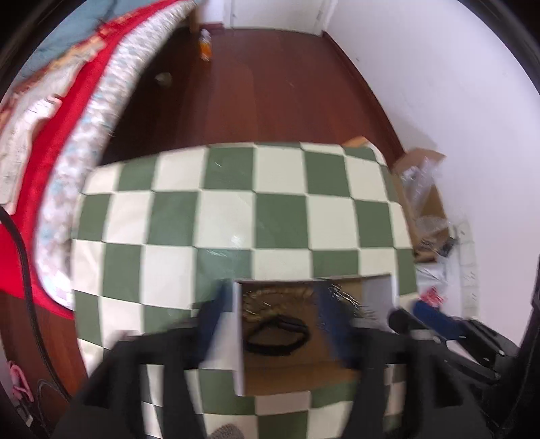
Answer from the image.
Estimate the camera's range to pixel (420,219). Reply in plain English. Pixel (420,219) appears at a camera distance of 28.5 inches.
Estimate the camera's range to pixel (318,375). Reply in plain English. Pixel (318,375) appears at a camera distance of 7.7 inches.
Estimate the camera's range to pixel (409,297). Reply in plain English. Pixel (409,297) appears at a camera distance of 11.1 inches.
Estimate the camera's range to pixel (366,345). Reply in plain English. Pixel (366,345) appears at a camera distance of 2.7 inches.
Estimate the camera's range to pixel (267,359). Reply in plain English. Pixel (267,359) appears at a camera distance of 9.1 inches.
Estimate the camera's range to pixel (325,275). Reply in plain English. Pixel (325,275) appears at a camera distance of 10.8 inches.
